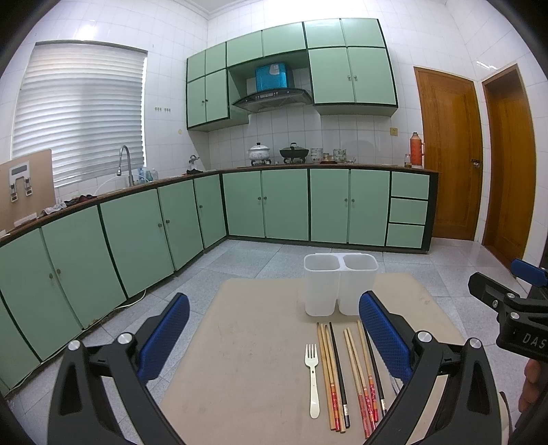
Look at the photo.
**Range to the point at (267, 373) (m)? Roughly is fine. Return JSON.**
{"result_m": 0.3}

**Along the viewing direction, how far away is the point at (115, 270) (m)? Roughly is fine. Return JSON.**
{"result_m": 1.1}

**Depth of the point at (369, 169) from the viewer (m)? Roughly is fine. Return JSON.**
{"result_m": 1.6}

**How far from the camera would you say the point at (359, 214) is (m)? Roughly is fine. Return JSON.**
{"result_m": 1.8}

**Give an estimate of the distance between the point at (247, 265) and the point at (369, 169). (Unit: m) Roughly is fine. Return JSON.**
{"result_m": 1.3}

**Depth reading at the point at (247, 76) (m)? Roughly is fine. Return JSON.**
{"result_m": 2.1}

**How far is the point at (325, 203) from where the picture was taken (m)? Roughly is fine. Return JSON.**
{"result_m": 1.8}

